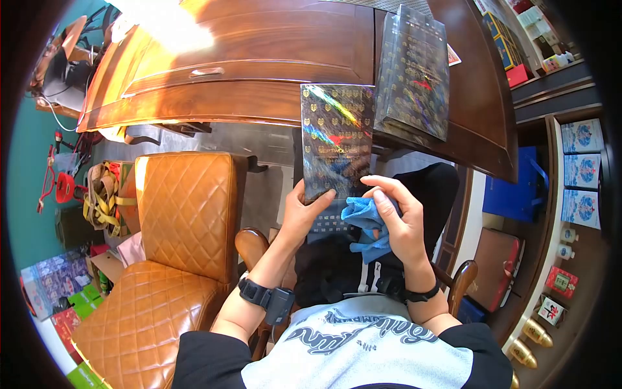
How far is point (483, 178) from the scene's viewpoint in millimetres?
788

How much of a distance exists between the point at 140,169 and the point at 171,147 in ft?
1.720

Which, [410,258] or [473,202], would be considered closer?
[410,258]

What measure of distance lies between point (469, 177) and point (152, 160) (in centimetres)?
148.5

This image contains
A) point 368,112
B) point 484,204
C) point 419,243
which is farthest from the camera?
point 484,204

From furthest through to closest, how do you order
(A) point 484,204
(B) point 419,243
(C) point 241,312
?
1. (A) point 484,204
2. (C) point 241,312
3. (B) point 419,243

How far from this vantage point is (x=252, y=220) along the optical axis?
3.364 ft

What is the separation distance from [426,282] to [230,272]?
57.5 centimetres

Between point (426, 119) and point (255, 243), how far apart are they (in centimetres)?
36.9

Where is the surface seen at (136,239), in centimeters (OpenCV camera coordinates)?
(-83.0, 21.4, 66.2)

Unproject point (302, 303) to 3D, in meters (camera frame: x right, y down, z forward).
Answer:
(-0.016, 0.236, 0.388)

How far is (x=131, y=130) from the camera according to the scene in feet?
3.065

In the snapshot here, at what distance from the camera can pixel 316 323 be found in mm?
229

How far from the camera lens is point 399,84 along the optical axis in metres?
0.235

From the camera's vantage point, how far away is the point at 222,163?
55.3 cm

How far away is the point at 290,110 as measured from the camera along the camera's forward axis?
0.303 meters

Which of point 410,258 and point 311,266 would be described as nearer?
point 410,258

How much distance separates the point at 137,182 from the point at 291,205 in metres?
0.691

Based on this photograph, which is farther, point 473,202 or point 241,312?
point 473,202

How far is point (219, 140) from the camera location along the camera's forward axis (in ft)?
3.406

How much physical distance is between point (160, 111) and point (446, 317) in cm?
69.1

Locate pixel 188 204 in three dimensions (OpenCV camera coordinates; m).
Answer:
(-0.400, 0.032, 0.570)

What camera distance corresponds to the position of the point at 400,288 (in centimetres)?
29.6
